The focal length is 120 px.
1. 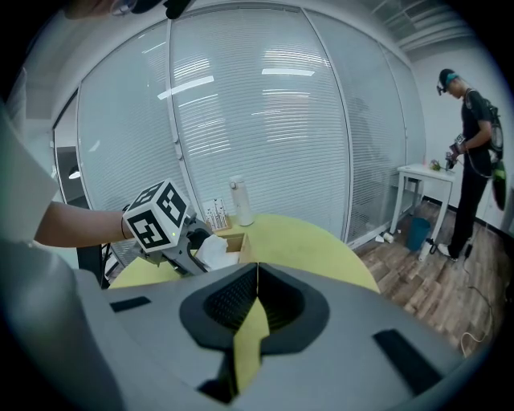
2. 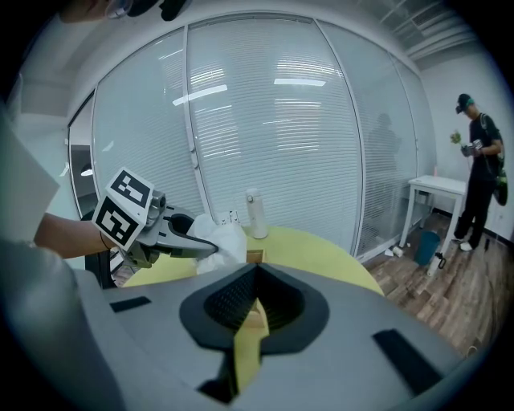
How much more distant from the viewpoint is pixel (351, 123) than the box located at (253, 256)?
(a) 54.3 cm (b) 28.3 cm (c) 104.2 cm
b

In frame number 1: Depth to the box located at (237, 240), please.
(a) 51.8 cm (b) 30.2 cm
b

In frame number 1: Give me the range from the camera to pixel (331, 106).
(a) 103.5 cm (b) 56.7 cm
b

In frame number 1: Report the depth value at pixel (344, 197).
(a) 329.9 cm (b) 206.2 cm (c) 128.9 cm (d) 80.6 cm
d

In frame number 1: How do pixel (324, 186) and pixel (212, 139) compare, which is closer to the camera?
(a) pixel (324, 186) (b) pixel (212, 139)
b

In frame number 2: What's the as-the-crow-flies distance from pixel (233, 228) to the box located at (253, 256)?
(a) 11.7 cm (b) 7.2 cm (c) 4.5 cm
a

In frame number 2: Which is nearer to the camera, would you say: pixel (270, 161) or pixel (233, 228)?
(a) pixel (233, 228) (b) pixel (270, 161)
a

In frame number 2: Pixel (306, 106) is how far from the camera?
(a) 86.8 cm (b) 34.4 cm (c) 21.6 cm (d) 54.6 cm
d

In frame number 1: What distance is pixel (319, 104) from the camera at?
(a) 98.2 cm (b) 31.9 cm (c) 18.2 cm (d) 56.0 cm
d

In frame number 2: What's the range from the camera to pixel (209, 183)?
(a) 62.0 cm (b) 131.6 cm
a

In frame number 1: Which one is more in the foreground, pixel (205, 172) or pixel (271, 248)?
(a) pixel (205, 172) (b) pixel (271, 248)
b

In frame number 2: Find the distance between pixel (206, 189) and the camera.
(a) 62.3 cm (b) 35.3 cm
a

